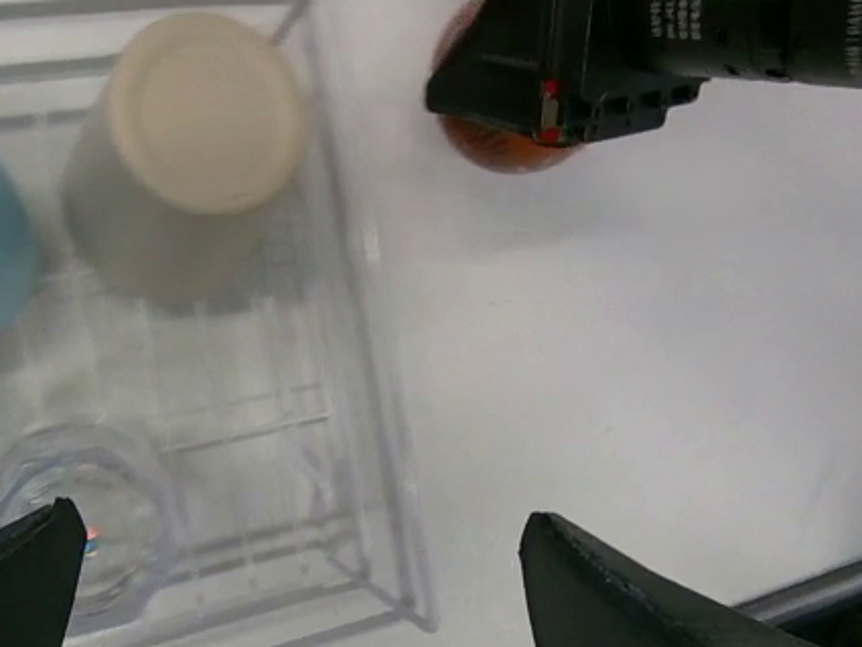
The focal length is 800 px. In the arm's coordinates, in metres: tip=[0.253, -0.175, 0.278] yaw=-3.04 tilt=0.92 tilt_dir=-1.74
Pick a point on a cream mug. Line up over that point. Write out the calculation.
Cream mug: at (193, 142)
Spot straight below the gripper: (148, 459)
Offset right in the picture ≈ -0.006 m (measured parallel to the ground, though from here the point appears right of the landing spot)
Offset up in the picture ≈ 0.101 m
Picture right, in the arm's axes = (cos(yaw), sin(yaw)) = (cos(-3.04), sin(-3.04)) = (-0.995, -0.101)
Picture up, in the arm's axes = (-sin(yaw), cos(yaw)) = (0.101, -0.995)
Move = offset right · picture right + offset up · picture up = -0.006 · (-0.995, -0.101) + 0.101 · (0.101, -0.995) = (0.016, -0.100) m
New position = tip + move = (0.253, -0.175) + (0.016, -0.100) = (0.269, -0.275) m
Distance to move = √(0.016² + (-0.100)²) = 0.101 m
Lined up already (within 0.02 m)? 0.101 ≥ 0.02, so no
